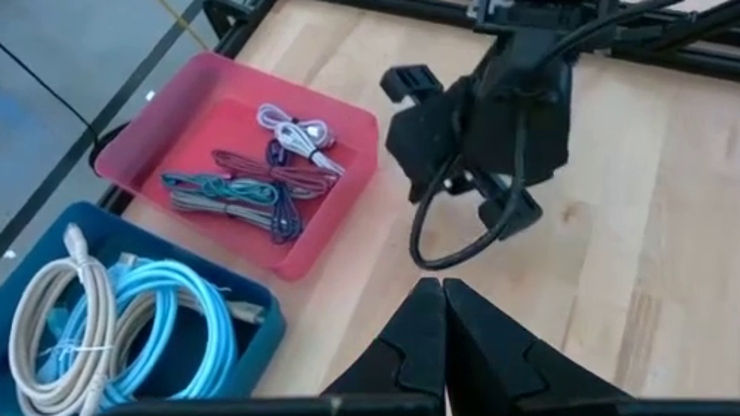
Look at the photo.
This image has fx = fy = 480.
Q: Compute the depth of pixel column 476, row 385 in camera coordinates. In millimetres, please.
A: 74 mm
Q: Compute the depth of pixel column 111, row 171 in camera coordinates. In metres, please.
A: 0.527 m
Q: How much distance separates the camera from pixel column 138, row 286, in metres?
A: 0.422 m
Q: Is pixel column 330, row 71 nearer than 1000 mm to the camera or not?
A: yes
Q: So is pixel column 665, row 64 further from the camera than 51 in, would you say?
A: no
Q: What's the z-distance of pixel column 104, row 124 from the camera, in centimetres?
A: 182.7 cm
